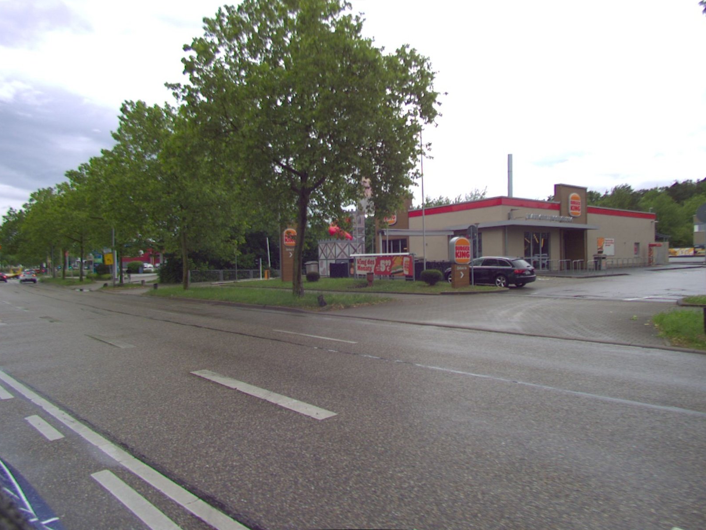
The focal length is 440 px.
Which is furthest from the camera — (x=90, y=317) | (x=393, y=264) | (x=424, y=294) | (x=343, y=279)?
(x=343, y=279)

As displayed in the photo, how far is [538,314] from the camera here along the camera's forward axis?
497 inches

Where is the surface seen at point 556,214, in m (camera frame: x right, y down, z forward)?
(15.60, -3.78, 33.44)

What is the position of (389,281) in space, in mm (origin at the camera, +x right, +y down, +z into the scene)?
(2097, 903, 24996)

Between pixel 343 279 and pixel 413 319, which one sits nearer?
pixel 413 319

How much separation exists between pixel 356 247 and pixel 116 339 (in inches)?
937

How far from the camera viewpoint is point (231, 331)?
443 inches

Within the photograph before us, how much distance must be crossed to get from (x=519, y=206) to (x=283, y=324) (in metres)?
23.3

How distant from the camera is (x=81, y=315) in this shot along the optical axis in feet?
53.8

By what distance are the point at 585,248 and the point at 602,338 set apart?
3020 cm

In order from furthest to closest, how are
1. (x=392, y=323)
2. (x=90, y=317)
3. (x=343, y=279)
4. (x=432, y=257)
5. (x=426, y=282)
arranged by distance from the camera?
(x=432, y=257), (x=343, y=279), (x=426, y=282), (x=90, y=317), (x=392, y=323)

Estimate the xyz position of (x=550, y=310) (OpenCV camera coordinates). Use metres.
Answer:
(5.90, 1.33, 13.03)

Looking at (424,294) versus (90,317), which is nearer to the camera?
(90,317)

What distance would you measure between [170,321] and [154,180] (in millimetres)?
16269

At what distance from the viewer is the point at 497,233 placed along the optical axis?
30.0m

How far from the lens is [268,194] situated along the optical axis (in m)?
22.4

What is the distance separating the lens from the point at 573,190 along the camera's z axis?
1367 inches

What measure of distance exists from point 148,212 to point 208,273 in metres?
14.7

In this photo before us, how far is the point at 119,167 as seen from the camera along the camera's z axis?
24.3m

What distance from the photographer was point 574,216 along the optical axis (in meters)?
34.6

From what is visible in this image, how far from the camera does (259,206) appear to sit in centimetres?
2129

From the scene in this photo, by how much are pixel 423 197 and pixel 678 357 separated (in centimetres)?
1619

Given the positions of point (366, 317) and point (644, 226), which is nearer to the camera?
point (366, 317)
